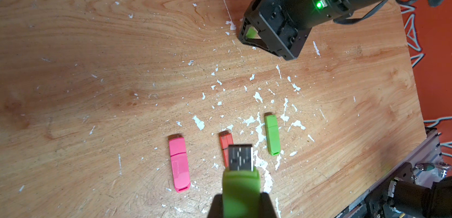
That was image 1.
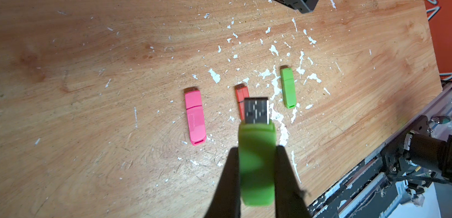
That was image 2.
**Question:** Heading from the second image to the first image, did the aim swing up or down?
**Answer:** Up.

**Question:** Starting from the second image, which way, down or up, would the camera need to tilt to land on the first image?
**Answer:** Up.

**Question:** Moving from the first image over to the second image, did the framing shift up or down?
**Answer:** Down.

